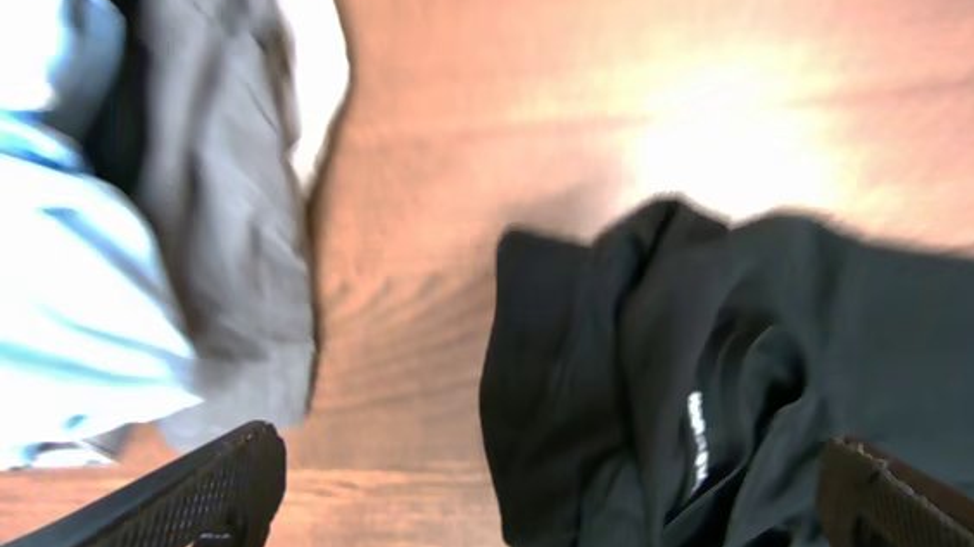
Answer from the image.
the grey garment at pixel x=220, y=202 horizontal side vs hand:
left
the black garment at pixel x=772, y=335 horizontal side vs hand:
right
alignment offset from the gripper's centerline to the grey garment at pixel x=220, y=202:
left 17.0 cm and down 2.8 cm
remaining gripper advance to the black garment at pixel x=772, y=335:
19.5 cm
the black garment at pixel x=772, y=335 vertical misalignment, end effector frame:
down 10.7 cm
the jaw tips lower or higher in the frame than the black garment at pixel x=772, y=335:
lower
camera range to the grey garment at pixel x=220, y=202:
28.5 cm
